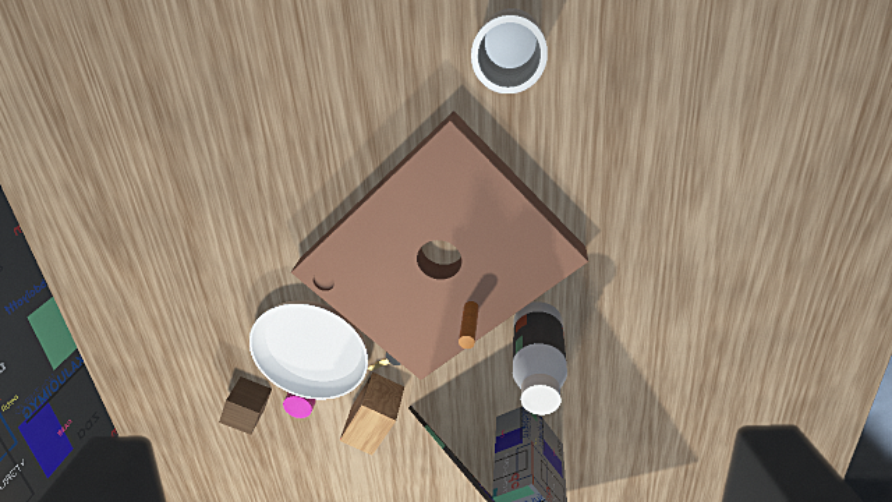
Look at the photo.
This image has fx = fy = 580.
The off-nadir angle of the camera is 30°.
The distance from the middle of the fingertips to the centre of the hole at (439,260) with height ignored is 6.6 in.
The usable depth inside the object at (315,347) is 0.6 in.
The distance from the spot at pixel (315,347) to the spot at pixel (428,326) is 5.0 in.
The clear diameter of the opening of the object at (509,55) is 1.6 in.
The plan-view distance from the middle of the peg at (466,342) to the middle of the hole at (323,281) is 5.1 in.
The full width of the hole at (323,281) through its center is 0.7 in.
